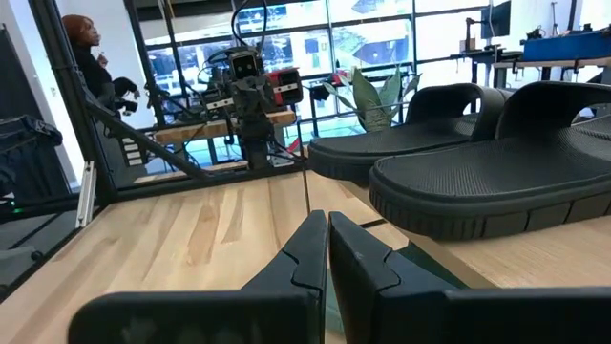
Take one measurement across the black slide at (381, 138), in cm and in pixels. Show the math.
Physical span ≈ 15.9 cm
Edge pixels: (308, 162), (508, 97)
Apparent span = √((508 − 308)² + (162 − 97)²) = 210 px
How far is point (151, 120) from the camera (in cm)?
192.4
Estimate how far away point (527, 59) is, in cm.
276.9
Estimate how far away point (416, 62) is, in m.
4.009
